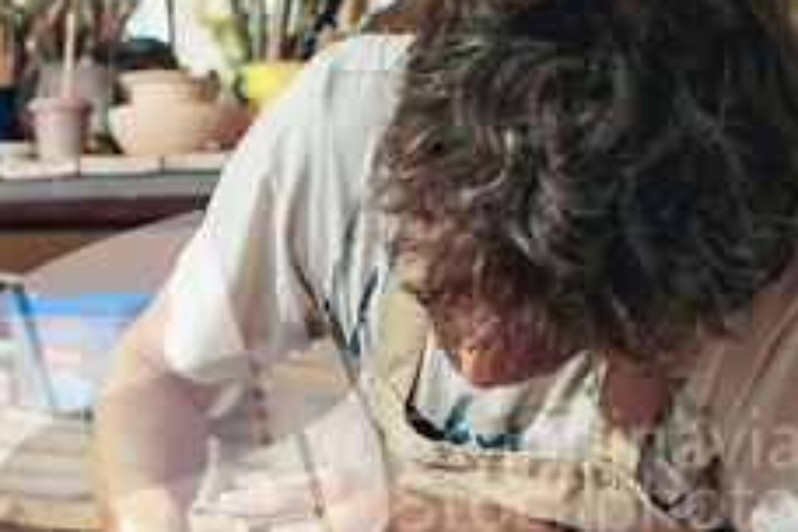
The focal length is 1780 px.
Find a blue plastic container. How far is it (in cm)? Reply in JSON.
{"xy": [64, 341], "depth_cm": 190.6}
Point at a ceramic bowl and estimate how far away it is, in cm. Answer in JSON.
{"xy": [176, 127], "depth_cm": 182.0}
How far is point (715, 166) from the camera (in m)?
1.079
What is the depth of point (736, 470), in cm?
131.5
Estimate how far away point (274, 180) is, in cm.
134.7
